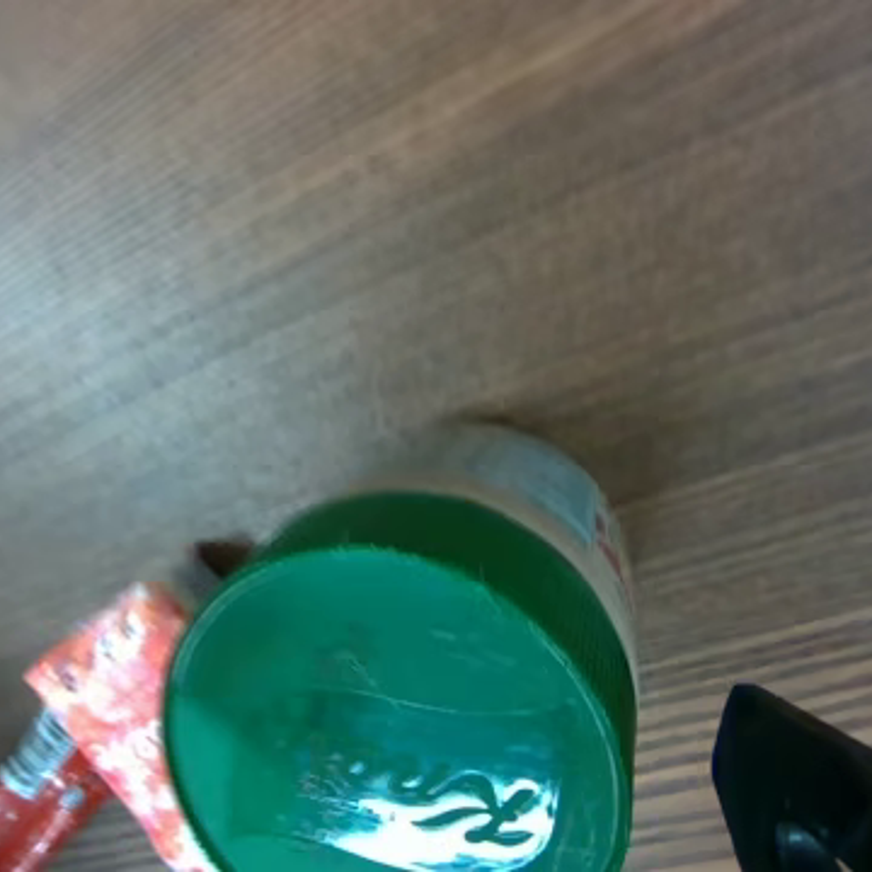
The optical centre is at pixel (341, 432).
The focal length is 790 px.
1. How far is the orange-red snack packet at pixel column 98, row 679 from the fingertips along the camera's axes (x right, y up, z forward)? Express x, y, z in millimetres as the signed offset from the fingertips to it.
[-59, -24, 95]
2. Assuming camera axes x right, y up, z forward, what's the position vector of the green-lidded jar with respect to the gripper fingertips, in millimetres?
[8, 2, 6]
